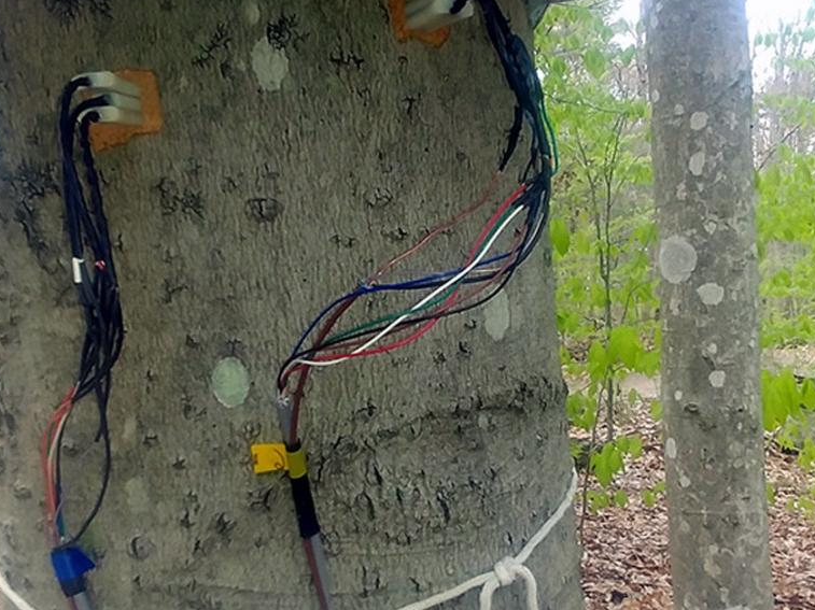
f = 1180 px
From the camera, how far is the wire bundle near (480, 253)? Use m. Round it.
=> 0.57 m
